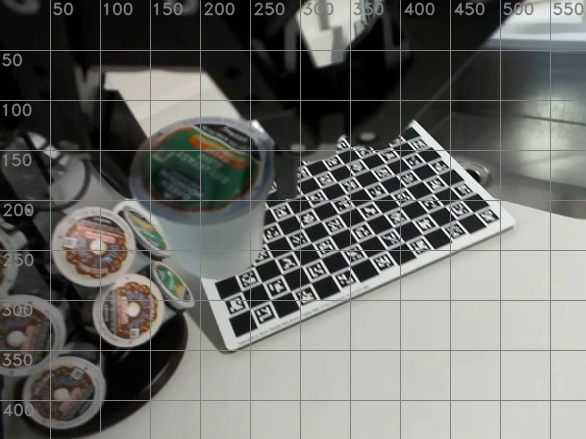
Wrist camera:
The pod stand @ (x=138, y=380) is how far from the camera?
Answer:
346 mm
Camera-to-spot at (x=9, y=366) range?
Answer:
269 mm
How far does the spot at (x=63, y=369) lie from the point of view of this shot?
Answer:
297 mm
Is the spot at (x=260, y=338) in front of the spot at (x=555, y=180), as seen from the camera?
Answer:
Yes
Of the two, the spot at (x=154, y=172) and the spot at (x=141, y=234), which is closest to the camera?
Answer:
The spot at (x=154, y=172)
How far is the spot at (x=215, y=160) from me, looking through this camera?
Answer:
151 mm
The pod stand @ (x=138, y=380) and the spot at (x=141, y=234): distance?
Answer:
116 mm
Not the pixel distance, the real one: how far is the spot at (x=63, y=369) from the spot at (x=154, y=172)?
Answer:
216 mm
